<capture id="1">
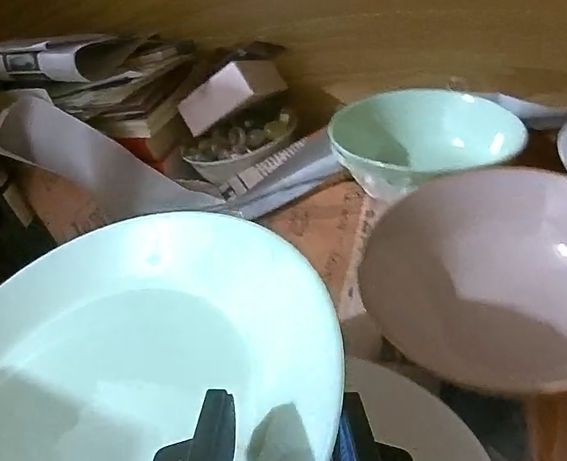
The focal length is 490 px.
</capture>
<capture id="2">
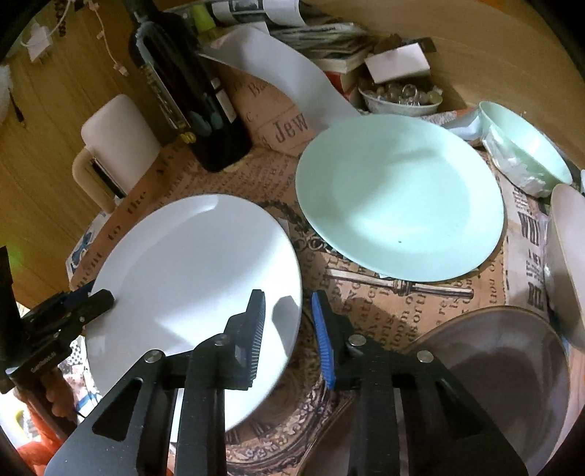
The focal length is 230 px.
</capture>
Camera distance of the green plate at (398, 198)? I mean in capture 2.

7 inches

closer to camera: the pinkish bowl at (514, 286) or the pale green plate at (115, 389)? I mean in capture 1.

the pale green plate

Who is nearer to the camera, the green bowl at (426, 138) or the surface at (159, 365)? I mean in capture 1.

the surface at (159, 365)

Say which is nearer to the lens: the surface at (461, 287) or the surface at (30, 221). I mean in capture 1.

the surface at (461, 287)

